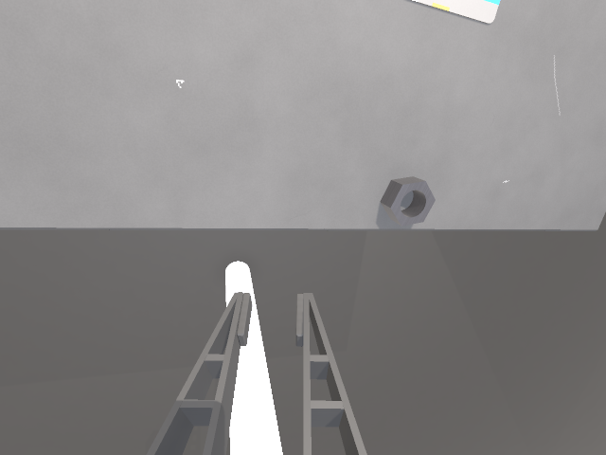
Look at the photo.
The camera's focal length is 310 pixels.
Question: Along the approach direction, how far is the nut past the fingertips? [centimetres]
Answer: 8.4 cm or so.

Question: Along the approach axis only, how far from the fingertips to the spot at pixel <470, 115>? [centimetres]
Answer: I'd say 11.7 cm.

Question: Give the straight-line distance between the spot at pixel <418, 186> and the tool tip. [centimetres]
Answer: About 11.3 cm from the spot at pixel <418, 186>.

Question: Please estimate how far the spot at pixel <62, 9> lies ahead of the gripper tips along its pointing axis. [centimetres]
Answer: Close to 8.7 cm.

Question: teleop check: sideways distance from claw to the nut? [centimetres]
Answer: 8.1 cm to the right, more or less.

